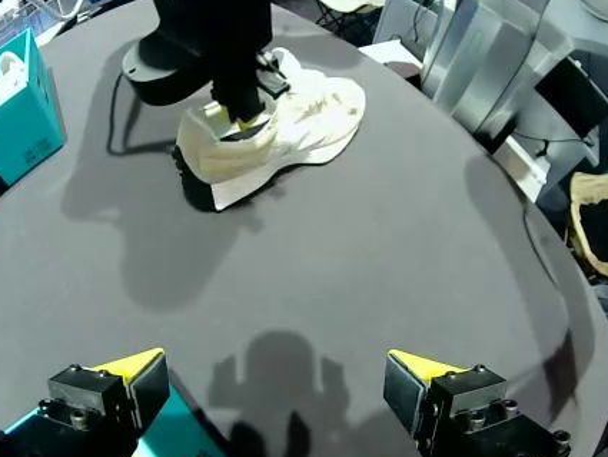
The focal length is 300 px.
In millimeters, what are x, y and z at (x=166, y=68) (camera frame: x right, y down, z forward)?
(-89, -108, 166)

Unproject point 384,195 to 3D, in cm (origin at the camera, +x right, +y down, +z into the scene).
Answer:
(10.8, -4.5, 39.6)

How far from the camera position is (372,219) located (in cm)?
37.6

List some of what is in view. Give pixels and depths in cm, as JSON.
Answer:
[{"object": "teal shoebox", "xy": [218, 456], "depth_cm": 20.7}]

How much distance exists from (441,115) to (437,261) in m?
0.311

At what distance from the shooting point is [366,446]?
250 millimetres

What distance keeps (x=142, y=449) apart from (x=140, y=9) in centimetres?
100.6

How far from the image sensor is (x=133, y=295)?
289mm

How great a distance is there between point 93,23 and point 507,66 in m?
1.168

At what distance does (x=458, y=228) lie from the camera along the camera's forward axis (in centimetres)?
39.2

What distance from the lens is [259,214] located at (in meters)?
0.357

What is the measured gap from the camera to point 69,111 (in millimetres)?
405

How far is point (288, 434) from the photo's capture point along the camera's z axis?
0.248m

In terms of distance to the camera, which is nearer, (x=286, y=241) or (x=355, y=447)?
(x=355, y=447)

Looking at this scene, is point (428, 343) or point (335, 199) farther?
point (335, 199)

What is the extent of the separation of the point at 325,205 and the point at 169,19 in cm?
27.3

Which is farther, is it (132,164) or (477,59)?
(477,59)

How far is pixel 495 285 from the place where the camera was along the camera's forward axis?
0.358 metres
